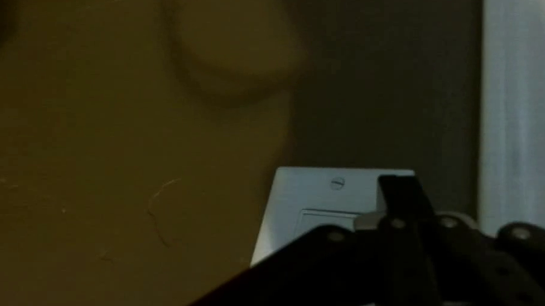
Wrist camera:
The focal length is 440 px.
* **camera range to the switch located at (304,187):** 22.9 cm
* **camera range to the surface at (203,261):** 22.9 cm
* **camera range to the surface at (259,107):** 27.3 cm
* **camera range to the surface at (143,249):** 24.8 cm
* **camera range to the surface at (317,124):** 24.8 cm
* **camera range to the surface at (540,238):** 11.0 cm
